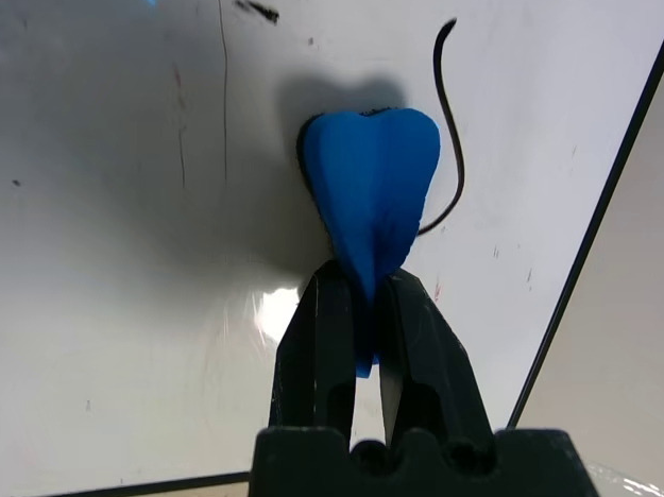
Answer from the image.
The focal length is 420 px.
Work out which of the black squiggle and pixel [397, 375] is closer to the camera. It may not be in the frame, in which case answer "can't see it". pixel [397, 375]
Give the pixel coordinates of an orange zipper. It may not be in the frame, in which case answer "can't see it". can't see it
Can you see the eraser? Reply YES or NO. YES
Identify the one closer to the camera: pixel [414, 124] or pixel [457, 396]. pixel [457, 396]
